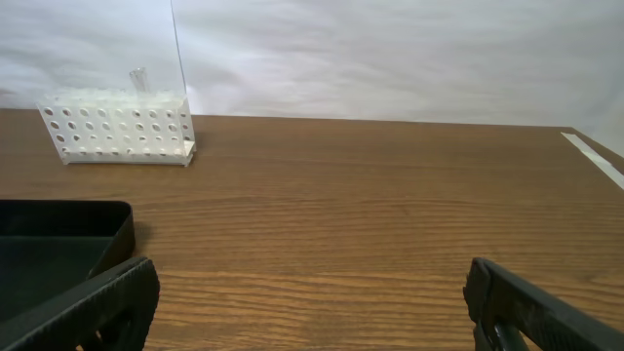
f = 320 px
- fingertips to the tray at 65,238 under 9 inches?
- No.
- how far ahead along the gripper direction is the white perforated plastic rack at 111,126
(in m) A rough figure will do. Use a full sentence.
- Projected onto the approach axis, the distance from the fingertips to the white perforated plastic rack at 111,126 comes to 0.33 meters.
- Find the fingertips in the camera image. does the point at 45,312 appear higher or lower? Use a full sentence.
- In the camera image, the point at 45,312 appears lower than the fingertips.
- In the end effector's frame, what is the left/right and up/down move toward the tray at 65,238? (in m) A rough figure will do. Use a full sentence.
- To line the gripper up with the tray at 65,238 in its own frame, it should move 0.26 meters left and 0.14 meters down.
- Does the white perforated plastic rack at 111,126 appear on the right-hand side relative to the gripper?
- No.
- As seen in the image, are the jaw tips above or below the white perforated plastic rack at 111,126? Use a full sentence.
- The jaw tips appear below the white perforated plastic rack at 111,126 in the image.
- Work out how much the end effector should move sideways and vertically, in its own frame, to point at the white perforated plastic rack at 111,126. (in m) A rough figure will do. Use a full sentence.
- In the tool frame, pointing the fingers straight at the white perforated plastic rack at 111,126 calls for a shift of 0.28 meters left and 0.07 meters down.
